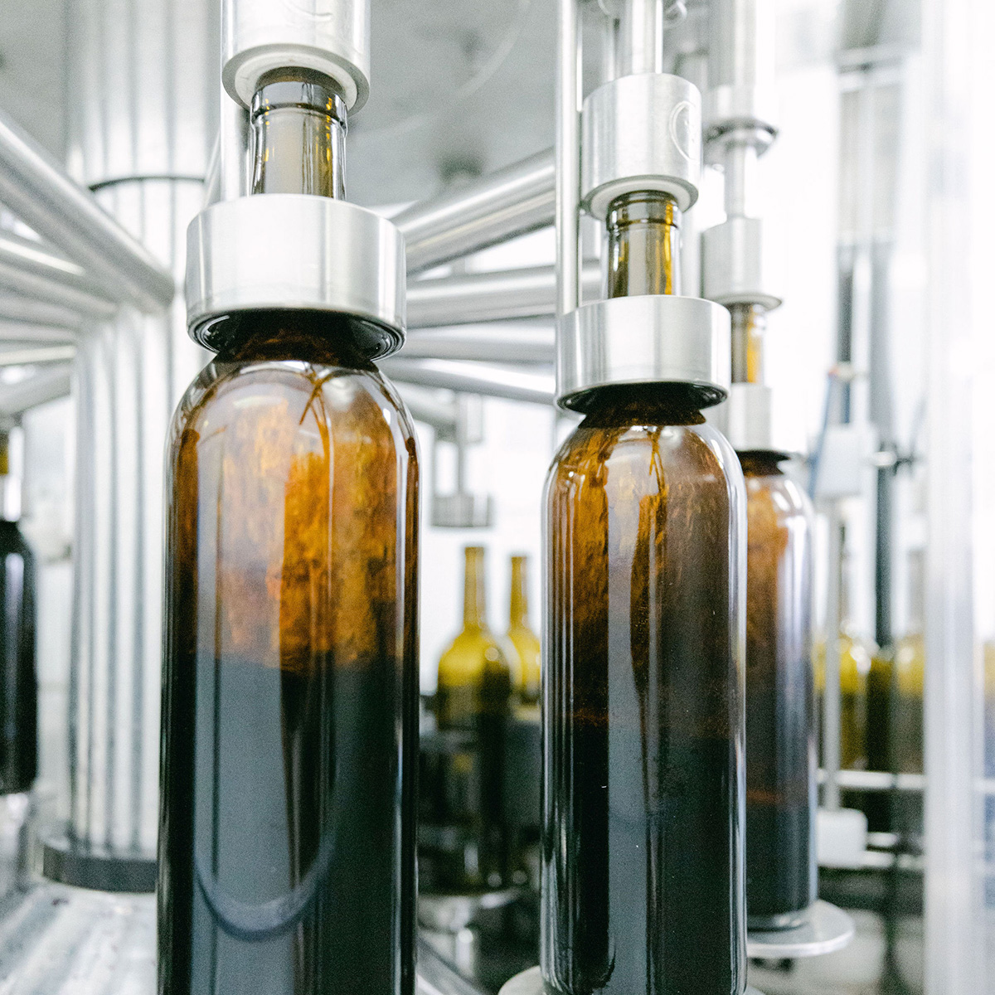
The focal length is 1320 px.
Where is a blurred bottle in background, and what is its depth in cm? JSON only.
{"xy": [473, 749], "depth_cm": 99.8}
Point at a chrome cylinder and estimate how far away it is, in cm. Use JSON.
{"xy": [295, 263], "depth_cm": 46.3}
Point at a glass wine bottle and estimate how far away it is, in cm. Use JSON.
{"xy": [779, 695], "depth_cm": 63.0}
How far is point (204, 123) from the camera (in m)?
0.710
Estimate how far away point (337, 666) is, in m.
0.476
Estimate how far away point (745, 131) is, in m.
0.635
